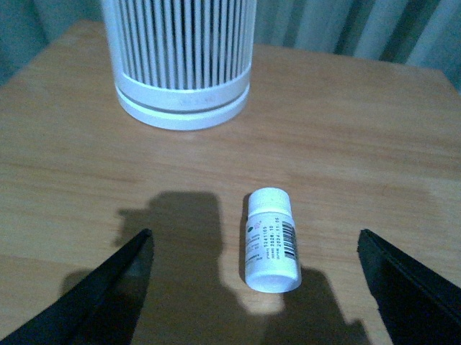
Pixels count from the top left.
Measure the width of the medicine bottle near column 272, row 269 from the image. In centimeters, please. Approximately 2.7 cm
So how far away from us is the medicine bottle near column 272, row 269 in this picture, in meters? Approximately 0.141 m
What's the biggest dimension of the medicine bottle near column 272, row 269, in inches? Approximately 2.4 in
